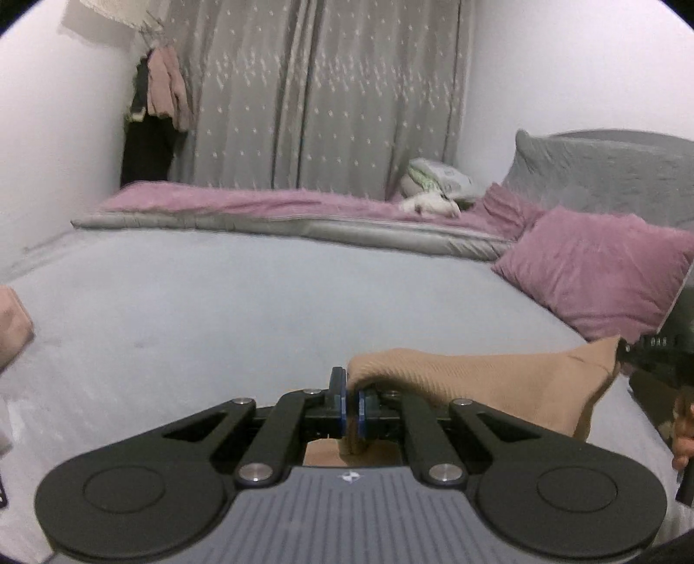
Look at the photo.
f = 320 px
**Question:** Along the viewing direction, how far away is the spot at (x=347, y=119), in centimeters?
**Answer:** 213.8 cm

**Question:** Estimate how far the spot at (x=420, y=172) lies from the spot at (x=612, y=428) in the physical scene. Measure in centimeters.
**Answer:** 207.6 cm

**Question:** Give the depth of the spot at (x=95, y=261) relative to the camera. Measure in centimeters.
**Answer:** 70.7 cm

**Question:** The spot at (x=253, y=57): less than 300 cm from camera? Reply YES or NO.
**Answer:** YES

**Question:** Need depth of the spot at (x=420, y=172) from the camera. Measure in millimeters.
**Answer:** 2120 mm

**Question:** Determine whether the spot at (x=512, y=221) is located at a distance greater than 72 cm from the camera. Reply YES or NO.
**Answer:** YES

